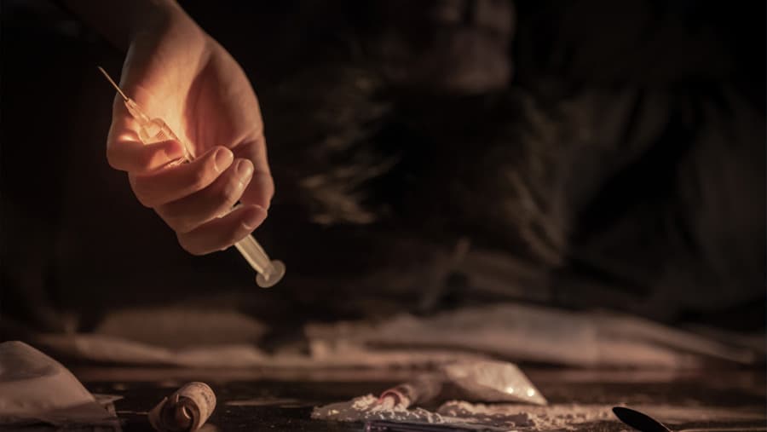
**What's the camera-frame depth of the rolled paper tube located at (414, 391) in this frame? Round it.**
62 cm.

